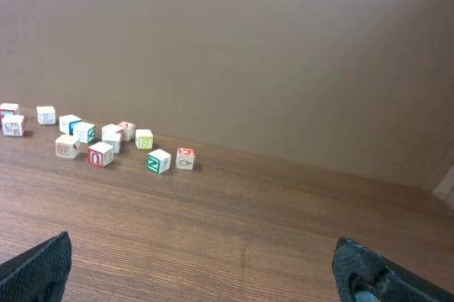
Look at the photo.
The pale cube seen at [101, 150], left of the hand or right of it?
left
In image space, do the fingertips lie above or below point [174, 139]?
below
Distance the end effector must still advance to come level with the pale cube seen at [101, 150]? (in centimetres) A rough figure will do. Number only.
34
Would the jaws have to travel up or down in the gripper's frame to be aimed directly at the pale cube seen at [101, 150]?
down
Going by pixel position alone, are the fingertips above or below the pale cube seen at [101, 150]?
below
